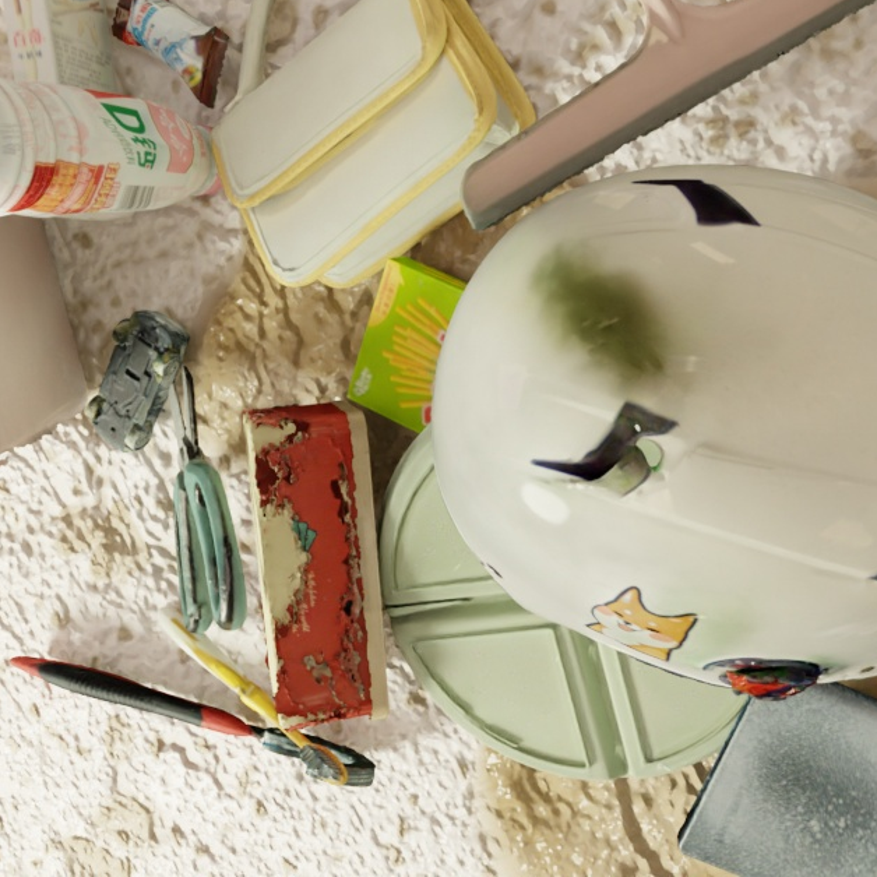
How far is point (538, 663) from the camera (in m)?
0.642
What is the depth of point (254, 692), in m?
0.734
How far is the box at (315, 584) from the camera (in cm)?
69.4
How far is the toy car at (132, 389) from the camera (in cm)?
77.2
